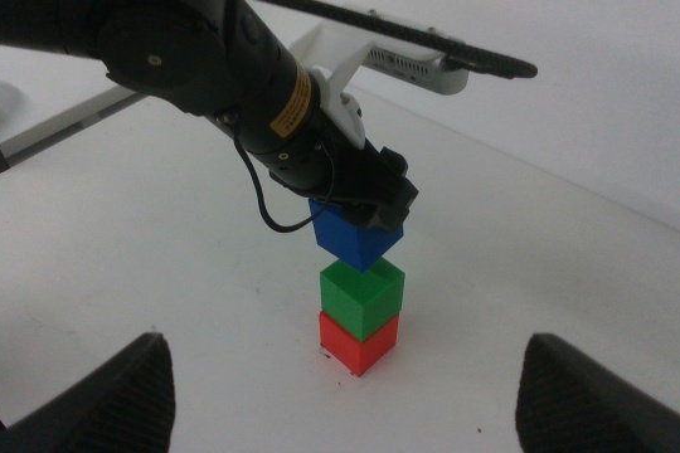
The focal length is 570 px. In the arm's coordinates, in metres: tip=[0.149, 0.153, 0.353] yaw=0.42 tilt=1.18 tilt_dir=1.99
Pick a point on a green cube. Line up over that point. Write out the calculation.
Green cube: pixel (360, 295)
Spot straight below the gripper: below the image
Error right in the image ≈ 0.027 m
Error up in the image ≈ 0.223 m
Image right, in the arm's axes = (cos(yaw), sin(yaw)) = (cos(0.42), sin(0.42)) = (0.913, 0.408)
Image up, in the arm's axes = (-sin(yaw), cos(yaw)) = (-0.408, 0.913)
Move = error right × image right + error up × image up = 0.027 × (0.913, 0.408) + 0.223 × (-0.408, 0.913) = (-0.066, 0.215) m
New position = tip + move = (0.149, 0.153) + (-0.066, 0.215) = (0.083, 0.368) m
Distance to move = √((-0.066)² + 0.215²) = 0.225 m
Lined up to begin with (within 0.02 m)? 0.225 ≥ 0.02, so no
